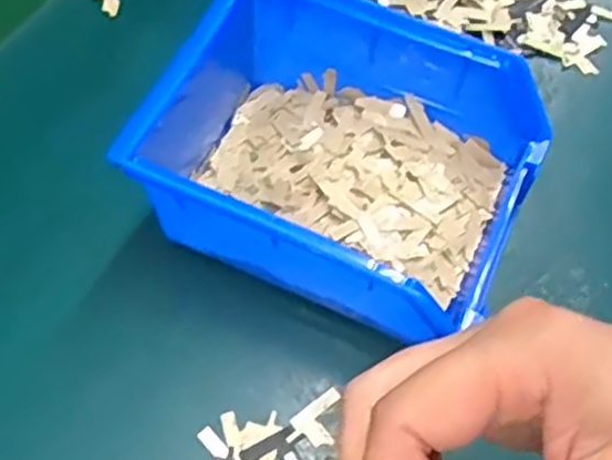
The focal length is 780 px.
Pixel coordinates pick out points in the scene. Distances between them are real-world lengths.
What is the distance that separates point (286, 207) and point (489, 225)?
0.276 ft

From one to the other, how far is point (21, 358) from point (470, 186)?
193 mm

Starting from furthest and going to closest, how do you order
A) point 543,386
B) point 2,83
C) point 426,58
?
point 2,83
point 426,58
point 543,386

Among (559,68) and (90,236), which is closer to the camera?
(90,236)

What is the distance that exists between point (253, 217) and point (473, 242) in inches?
4.11

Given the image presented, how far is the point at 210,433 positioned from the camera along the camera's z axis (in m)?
0.292

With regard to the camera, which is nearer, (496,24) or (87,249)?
(87,249)

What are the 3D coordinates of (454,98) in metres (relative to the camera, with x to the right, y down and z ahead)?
(0.060, -0.054, 0.316)

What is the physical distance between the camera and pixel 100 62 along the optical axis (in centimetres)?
37.2

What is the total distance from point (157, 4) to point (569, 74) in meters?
0.206

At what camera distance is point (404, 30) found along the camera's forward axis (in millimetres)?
301

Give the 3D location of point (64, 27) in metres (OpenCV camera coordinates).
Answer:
(-0.117, -0.098, 0.380)

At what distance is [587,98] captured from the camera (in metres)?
0.377

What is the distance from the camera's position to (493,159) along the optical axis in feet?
1.083

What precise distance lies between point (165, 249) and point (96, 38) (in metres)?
0.122

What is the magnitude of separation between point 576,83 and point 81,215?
242mm

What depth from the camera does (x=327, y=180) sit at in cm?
31.7

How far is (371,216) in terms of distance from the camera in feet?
1.027

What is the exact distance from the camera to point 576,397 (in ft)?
0.567

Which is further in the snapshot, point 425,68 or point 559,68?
point 559,68

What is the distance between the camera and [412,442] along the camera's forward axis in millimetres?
177

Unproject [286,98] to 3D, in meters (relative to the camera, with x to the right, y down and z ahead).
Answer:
(-0.009, -0.059, 0.349)

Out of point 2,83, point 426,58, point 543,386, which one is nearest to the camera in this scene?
point 543,386
